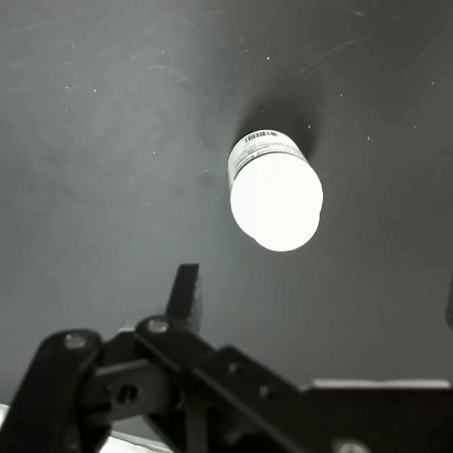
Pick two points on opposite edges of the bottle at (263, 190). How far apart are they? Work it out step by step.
Real size ~ 5.5 cm
Edges: (229, 194), (322, 186)
Size in pixels = sqrt((322 - 229)**2 + (194 - 186)**2) = 93 px
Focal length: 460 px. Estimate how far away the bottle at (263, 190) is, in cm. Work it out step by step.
Depth = focal length * real size / size in pixels = 460 * 5.5 / 93 = 27.2 cm
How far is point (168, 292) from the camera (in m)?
0.389
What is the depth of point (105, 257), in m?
0.371
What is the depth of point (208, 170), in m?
0.346
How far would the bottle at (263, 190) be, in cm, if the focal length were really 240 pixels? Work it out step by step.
Depth = focal length * real size / size in pixels = 240 * 5.5 / 93 = 14.2 cm
